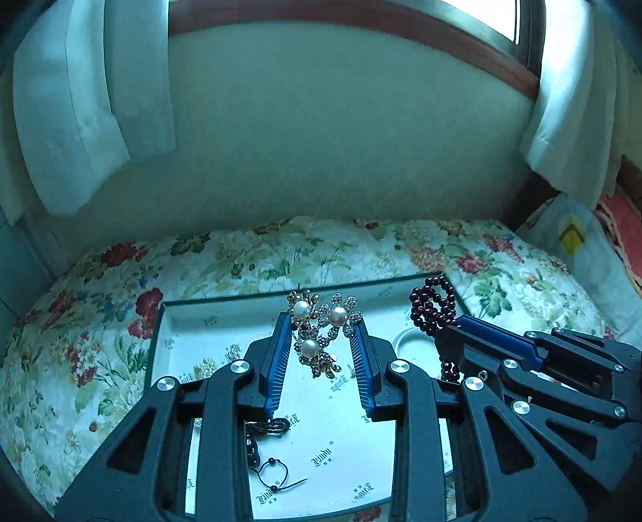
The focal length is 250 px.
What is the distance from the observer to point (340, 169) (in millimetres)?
438

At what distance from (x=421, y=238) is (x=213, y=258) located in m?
0.35

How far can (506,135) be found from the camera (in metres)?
0.43

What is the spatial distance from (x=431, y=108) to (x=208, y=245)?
19.02 inches

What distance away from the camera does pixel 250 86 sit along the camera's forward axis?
30.7 centimetres

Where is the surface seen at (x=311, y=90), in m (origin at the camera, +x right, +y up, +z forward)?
(-0.014, 0.272, 0.332)

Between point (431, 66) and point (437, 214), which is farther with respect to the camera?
point (437, 214)

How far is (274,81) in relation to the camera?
30.9 cm

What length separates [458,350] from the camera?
107mm

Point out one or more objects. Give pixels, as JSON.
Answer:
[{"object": "pearl brooch", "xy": [317, 333]}]

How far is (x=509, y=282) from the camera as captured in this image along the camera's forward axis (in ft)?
1.06

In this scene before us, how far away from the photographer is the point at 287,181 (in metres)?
0.43

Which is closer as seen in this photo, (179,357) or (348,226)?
(179,357)

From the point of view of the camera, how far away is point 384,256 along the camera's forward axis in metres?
0.36

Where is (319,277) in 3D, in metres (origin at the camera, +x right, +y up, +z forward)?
(-0.002, -0.023, 0.316)

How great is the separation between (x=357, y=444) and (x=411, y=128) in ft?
1.63

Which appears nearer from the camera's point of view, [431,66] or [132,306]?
[132,306]

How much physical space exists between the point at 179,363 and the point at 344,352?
0.17 m
